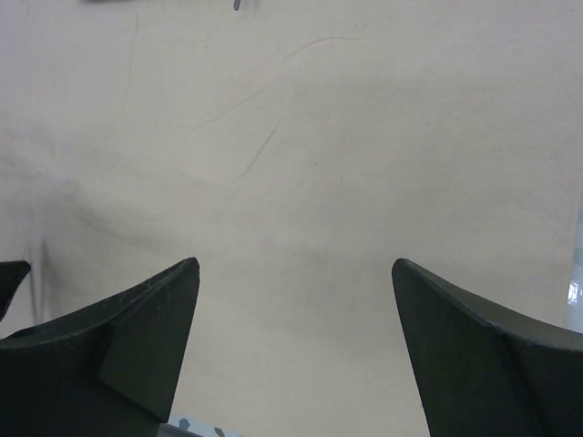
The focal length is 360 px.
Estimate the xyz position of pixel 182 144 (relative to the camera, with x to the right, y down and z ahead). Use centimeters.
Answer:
(-9.9, -6.8, 30.4)

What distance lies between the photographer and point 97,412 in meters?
0.075

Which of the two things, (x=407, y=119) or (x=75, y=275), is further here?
(x=75, y=275)

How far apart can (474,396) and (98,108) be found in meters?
0.374

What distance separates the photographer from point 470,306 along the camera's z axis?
0.300 ft

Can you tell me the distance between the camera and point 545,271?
0.707 ft

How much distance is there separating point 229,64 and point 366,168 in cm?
13.7

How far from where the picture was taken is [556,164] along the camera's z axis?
0.207 metres

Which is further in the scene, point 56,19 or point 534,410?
point 56,19

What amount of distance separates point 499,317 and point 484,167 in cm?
16.4

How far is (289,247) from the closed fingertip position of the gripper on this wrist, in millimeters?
129

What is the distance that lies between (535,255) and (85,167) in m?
0.389

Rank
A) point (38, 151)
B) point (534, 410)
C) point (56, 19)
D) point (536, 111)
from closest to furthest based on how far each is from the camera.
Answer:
point (534, 410), point (536, 111), point (56, 19), point (38, 151)

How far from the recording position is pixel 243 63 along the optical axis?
274 mm

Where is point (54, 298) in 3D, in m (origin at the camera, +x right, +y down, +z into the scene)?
(-0.276, 0.083, 0.400)

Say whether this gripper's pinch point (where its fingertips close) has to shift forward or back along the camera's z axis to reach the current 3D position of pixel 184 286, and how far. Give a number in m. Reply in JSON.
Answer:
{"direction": "back", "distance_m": 0.020}

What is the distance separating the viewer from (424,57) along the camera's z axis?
0.226 m

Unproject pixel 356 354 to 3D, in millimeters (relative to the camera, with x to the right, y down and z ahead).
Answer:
(43, 98, 269)

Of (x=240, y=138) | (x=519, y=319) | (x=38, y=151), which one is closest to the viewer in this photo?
(x=519, y=319)

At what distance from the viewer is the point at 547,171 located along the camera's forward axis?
20.9 cm

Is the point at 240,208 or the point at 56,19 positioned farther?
the point at 56,19

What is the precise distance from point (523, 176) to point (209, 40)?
247 mm

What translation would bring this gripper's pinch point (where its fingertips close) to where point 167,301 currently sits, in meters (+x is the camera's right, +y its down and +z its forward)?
(-0.040, 0.007, -0.037)

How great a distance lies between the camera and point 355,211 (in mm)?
255

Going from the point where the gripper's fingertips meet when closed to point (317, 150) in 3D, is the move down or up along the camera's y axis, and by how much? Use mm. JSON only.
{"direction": "up", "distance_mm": 71}

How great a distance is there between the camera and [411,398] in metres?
0.256

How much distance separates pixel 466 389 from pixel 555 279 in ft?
0.567
